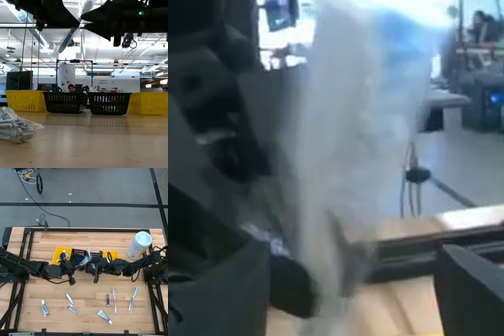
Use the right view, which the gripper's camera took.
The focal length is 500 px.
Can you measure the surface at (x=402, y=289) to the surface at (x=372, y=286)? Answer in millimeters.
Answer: approx. 33 millimeters
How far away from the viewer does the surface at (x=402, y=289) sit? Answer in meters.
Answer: approx. 0.557 meters
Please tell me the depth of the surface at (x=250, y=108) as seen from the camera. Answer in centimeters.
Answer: approx. 16.4 centimeters
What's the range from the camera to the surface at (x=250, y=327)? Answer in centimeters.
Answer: approx. 8.5 centimeters
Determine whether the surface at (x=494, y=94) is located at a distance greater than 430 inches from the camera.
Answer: no
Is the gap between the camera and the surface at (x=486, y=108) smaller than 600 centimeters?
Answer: yes
